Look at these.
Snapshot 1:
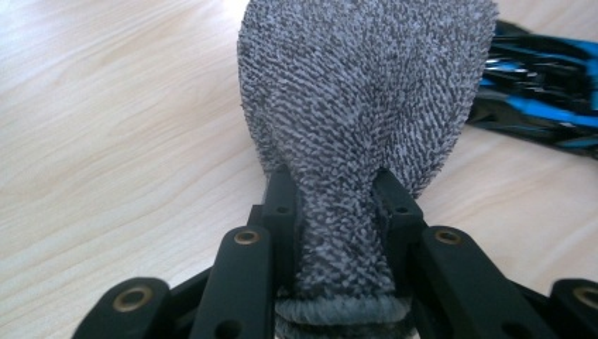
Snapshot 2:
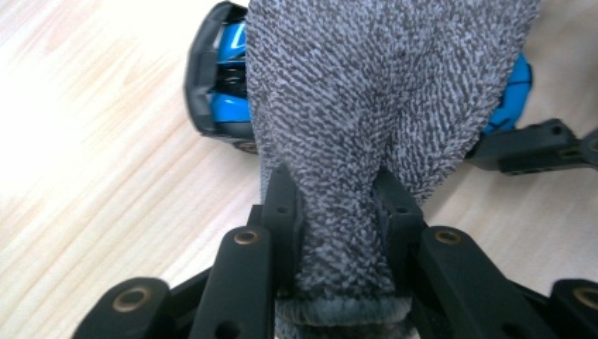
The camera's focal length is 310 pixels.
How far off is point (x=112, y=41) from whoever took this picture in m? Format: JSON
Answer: {"result_m": 0.198}
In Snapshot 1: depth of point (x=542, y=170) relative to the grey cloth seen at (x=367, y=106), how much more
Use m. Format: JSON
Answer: {"result_m": 0.094}
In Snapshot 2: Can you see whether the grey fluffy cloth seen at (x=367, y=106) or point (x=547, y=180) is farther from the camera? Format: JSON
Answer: {"result": "point (x=547, y=180)"}
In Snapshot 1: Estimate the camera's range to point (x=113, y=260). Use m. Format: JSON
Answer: {"result_m": 0.169}
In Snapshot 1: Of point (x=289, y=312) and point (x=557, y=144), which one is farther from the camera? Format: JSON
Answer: {"result": "point (x=557, y=144)"}
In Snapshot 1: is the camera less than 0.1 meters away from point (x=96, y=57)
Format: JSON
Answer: {"result": false}
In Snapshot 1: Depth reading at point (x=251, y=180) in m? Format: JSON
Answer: {"result_m": 0.185}
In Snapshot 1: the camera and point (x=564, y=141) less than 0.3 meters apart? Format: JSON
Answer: {"result": true}
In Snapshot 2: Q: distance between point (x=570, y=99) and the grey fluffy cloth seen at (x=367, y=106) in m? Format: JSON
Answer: {"result_m": 0.124}
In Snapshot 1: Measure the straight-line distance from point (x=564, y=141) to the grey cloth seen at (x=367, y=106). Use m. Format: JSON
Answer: {"result_m": 0.163}
